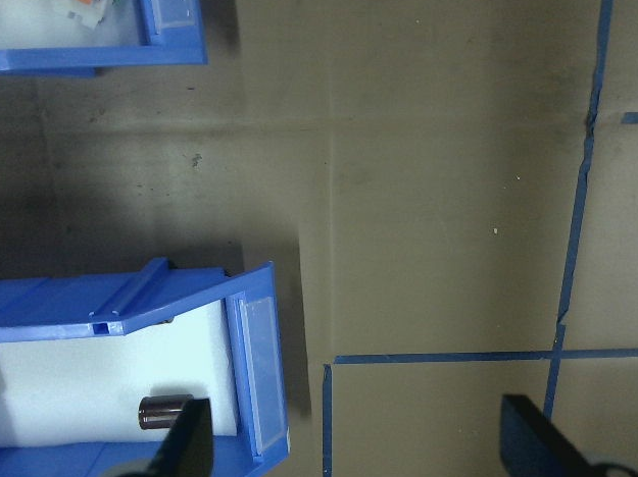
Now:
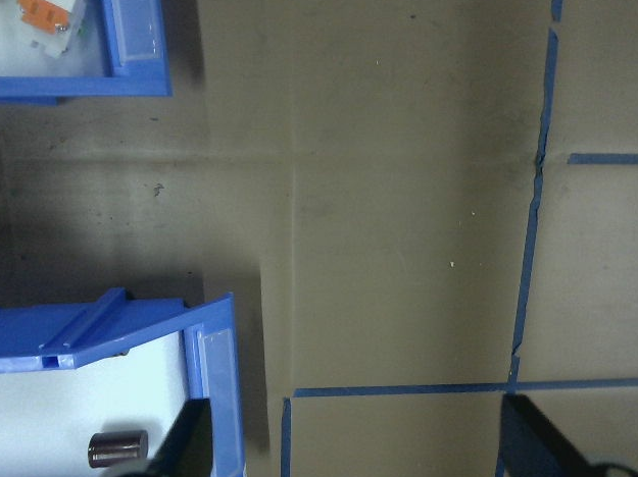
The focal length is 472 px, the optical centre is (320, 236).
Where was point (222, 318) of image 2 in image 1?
[262, 286]
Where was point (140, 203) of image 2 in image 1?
[179, 173]
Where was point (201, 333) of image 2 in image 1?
[243, 301]
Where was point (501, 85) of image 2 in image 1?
[551, 40]
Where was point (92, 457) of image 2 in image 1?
[142, 419]
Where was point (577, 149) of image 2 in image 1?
[632, 107]
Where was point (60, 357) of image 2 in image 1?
[110, 324]
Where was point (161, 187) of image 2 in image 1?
[199, 157]
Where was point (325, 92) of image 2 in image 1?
[363, 54]
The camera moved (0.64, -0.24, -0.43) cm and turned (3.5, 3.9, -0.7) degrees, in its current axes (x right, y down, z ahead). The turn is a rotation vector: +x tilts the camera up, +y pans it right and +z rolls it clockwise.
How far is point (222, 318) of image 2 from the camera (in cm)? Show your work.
Same point in image 1: (262, 286)
Lens distortion: small
Corrected for the turn = (262, 286) rotated by (-3.5, -3.9, 0.7) degrees = (228, 315)
Shift in x = 228 - 222 = 6 px, too small to triangulate
Depth by eye: about 38.8 cm
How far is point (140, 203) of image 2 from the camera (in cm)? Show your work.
Same point in image 1: (179, 173)
Lens distortion: small
Corrected for the turn = (179, 173) rotated by (-3.5, -3.9, 0.7) degrees = (145, 199)
Shift in x = 145 - 140 = 5 px, too small to triangulate
Depth by eye: about 42.3 cm
